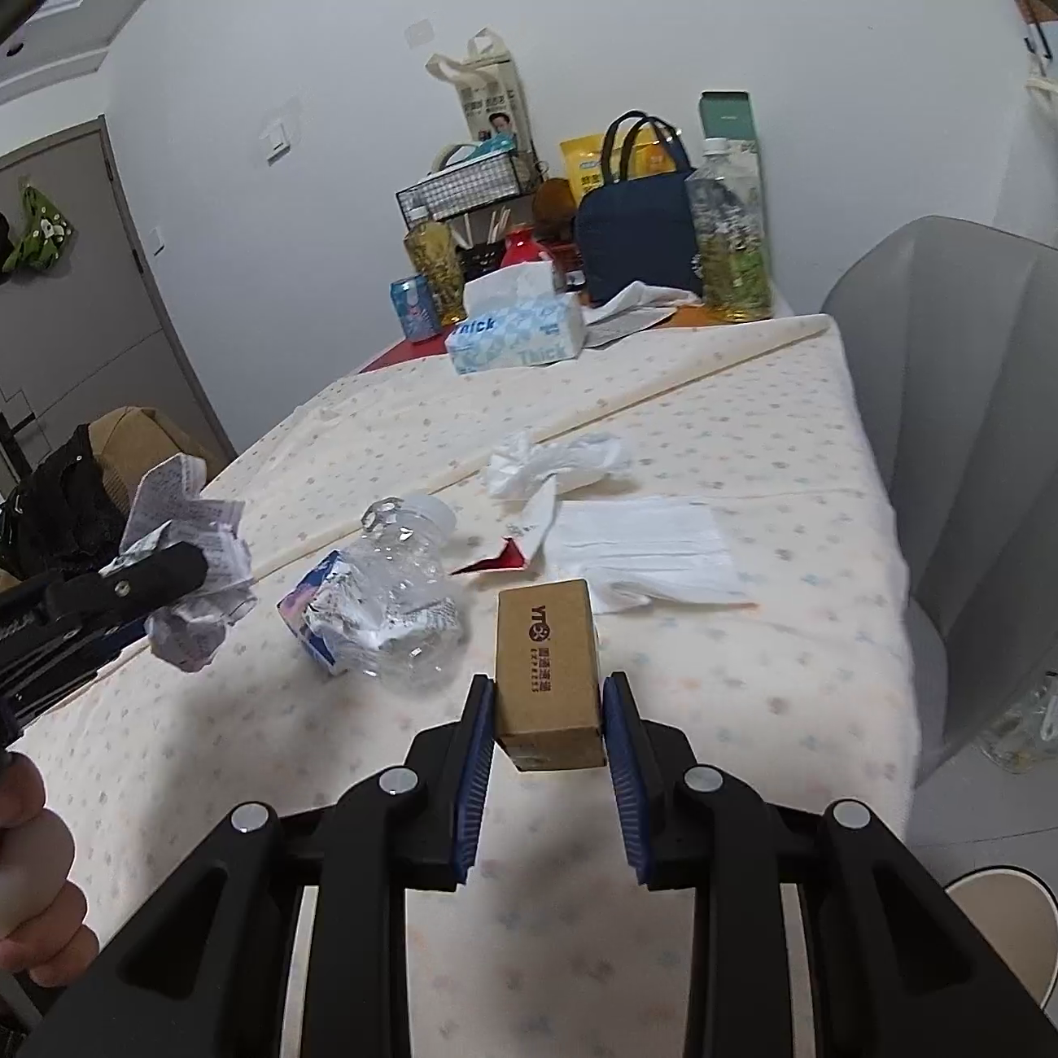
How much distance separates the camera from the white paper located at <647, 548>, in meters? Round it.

I'd estimate 0.26 m.

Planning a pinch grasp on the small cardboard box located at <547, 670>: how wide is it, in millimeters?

I'd put it at 25 mm.

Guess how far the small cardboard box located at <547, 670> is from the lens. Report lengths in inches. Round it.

The camera is 5 in from the small cardboard box located at <547, 670>.

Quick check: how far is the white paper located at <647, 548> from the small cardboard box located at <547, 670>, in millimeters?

About 151 mm apart.

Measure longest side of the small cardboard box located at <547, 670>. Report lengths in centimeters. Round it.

That's around 5 cm.

